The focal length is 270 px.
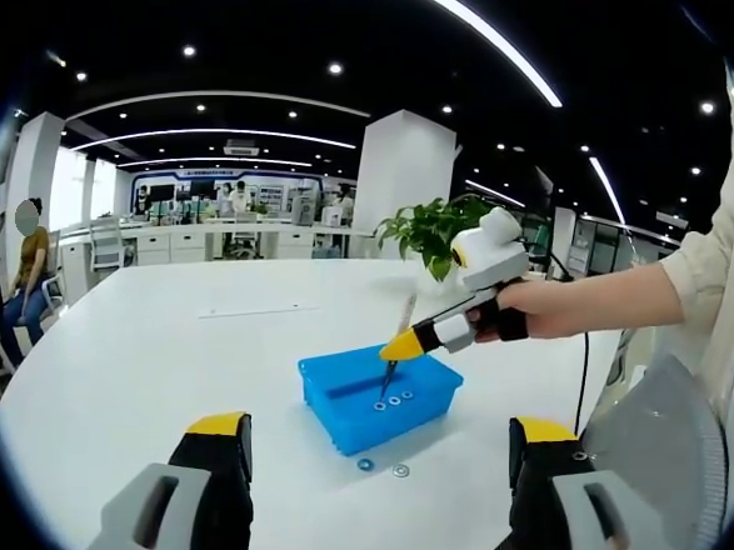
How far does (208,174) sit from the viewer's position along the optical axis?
4554 millimetres

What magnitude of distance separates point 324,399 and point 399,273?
879 millimetres

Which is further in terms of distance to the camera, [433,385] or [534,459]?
[433,385]

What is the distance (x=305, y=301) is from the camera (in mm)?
633

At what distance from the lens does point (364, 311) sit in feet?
2.027

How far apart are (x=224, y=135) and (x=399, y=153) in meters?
3.623

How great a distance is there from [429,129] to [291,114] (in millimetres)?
2277

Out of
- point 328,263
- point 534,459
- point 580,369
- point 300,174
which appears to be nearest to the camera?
point 534,459

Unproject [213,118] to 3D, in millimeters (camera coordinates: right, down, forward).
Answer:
(-2639, -2683, 3329)

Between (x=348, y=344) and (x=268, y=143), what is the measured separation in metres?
5.410

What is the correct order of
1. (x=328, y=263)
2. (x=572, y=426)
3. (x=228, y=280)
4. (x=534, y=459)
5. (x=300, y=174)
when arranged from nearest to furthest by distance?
(x=534, y=459) → (x=572, y=426) → (x=228, y=280) → (x=328, y=263) → (x=300, y=174)

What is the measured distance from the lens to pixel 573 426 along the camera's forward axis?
0.772ft

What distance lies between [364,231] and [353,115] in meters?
2.102

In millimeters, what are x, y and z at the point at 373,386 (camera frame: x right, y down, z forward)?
(7, 149, 331)

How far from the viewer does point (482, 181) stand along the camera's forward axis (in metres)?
4.449

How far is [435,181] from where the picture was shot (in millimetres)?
3129

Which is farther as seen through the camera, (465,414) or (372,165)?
(372,165)

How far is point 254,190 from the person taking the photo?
4872mm

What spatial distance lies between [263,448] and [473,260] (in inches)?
11.12

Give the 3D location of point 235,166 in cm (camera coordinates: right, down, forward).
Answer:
(-277.0, -228.7, 471.8)

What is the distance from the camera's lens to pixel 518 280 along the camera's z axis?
22.5 cm

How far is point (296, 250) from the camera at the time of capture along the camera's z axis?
2.712 metres
